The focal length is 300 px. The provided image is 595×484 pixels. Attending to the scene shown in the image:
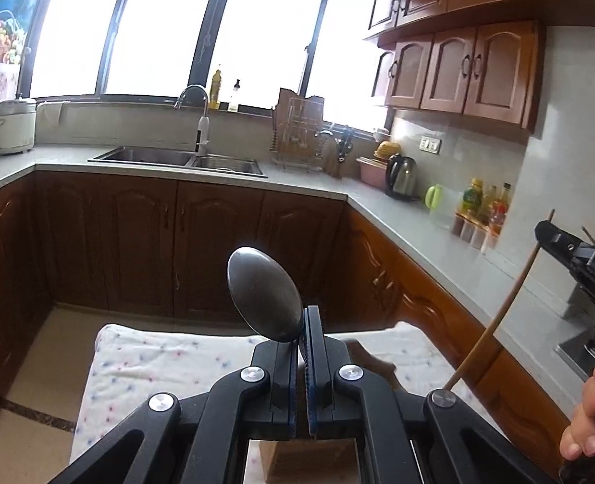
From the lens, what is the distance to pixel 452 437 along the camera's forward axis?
51 mm

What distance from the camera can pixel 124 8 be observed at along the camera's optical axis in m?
1.14

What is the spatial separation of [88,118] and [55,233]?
0.68 metres

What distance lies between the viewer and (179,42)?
1.29 m

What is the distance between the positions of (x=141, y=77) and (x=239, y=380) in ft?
5.89

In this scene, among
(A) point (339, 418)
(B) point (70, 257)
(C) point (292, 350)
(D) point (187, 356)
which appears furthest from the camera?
(B) point (70, 257)

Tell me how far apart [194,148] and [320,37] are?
2.863ft

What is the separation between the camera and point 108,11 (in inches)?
42.80

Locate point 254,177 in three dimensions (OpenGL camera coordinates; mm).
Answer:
(-152, 231, -1072)

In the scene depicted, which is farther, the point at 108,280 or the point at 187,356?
the point at 108,280

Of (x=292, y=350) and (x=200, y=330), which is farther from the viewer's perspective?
(x=200, y=330)

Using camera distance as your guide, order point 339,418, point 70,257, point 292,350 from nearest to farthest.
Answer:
point 339,418 < point 292,350 < point 70,257

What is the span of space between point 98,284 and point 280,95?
1.20 m

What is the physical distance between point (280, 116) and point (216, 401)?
143.5cm

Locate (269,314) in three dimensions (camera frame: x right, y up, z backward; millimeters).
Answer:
(-8, -22, -91)

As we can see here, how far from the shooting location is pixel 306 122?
138.1 centimetres

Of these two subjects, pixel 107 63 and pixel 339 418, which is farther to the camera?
pixel 107 63

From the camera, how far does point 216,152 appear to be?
4.712 feet

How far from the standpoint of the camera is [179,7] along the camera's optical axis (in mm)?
1208

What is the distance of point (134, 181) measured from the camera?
3.253 feet

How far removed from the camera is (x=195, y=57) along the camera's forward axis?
1308 mm

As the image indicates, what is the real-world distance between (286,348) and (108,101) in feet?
5.71

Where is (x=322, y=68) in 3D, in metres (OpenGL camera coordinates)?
(0.131, 0.886, -1.378)
